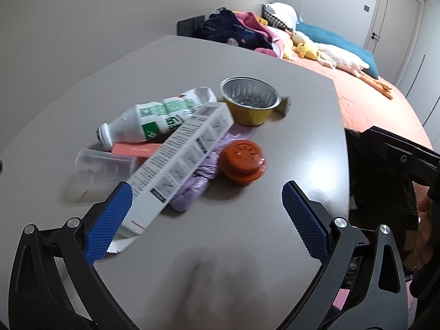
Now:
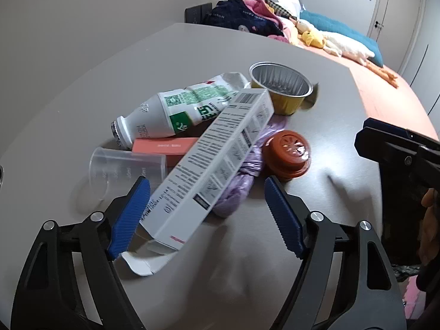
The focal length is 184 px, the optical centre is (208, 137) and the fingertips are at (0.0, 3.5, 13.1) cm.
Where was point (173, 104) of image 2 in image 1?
[146, 115]
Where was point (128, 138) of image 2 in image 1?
[109, 141]
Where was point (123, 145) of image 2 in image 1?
[105, 148]
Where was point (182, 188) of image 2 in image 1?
[143, 182]
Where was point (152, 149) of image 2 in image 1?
[127, 152]
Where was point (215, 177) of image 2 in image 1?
[170, 176]
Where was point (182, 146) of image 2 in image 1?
[150, 150]
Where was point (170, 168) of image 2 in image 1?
[137, 167]
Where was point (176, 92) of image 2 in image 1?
[150, 105]
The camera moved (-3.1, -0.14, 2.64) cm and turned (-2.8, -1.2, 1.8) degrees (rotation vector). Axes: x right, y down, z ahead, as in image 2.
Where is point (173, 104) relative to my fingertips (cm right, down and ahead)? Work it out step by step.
Match in image 1: (146, 115)
Lens distortion: too large to triangulate
Estimated depth ~ 15.5 cm
Right of the camera = (x - centre x) * depth / focal length = (173 - 208) * 15.5 / 184 = -2.9 cm
Down from the camera = (y - centre y) * depth / focal length = (104 - 137) * 15.5 / 184 = -2.8 cm
Offset = (right, down, depth) - fingertips = (-2.9, -2.8, 15.5) - (0.0, 3.5, 13.1) = (-2.9, -6.3, 2.4) cm
Between the fingers? no
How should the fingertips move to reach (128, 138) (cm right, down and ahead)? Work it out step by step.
Match in image 1: (109, 141)
Lens distortion: too large to triangulate
Estimated depth ~ 15.4 cm
Right of the camera ~ -7.2 cm
Down from the camera ~ 0.1 cm
Offset = (right, down, depth) - fingertips = (-7.2, 0.1, 15.4) - (0.0, 3.5, 13.1) = (-7.2, -3.4, 2.3) cm
Between the fingers? no
